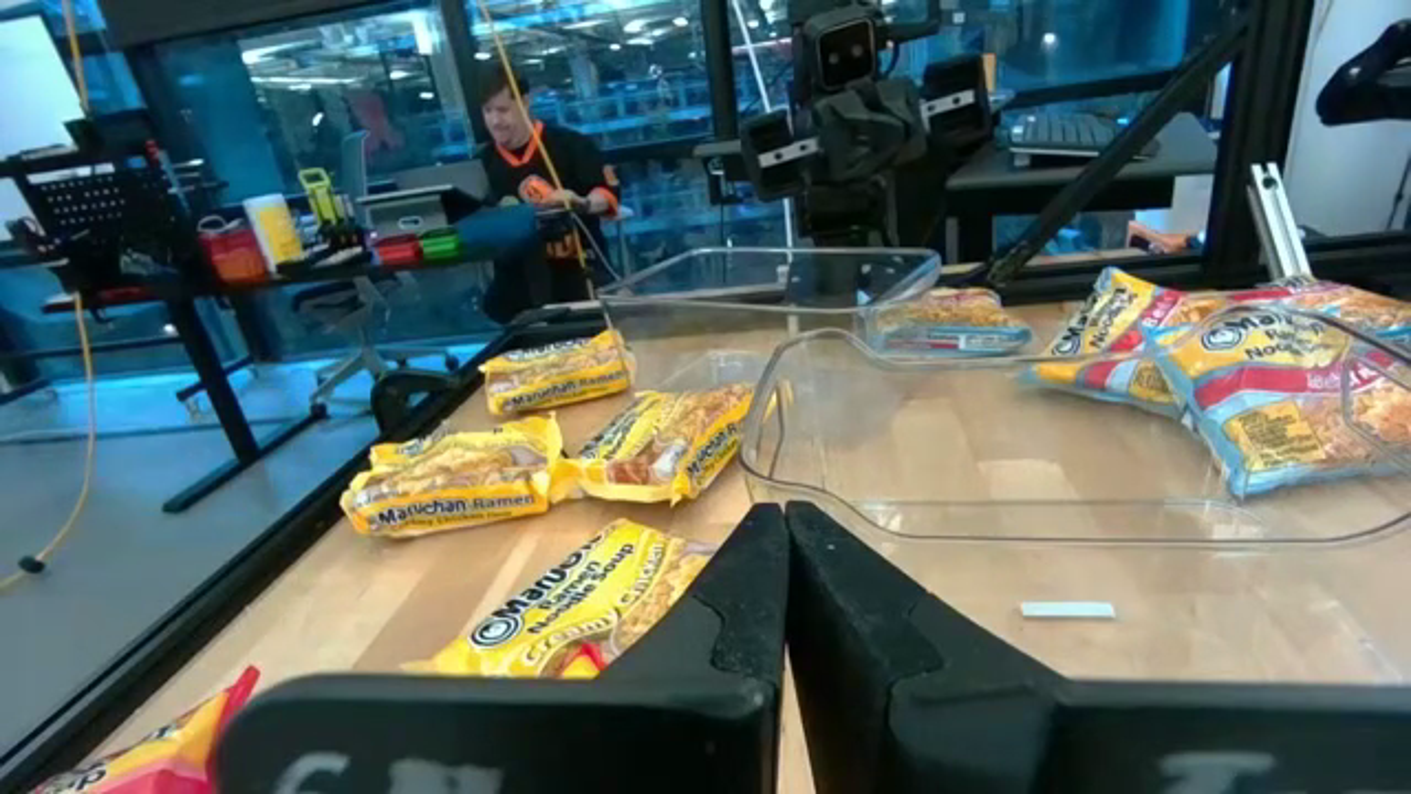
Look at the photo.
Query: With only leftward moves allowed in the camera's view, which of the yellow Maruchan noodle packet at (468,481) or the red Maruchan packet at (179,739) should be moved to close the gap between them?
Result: the yellow Maruchan noodle packet
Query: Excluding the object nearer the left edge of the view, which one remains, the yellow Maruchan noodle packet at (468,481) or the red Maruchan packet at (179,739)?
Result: the yellow Maruchan noodle packet
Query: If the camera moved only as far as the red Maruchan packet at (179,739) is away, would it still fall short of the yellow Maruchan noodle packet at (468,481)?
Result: yes
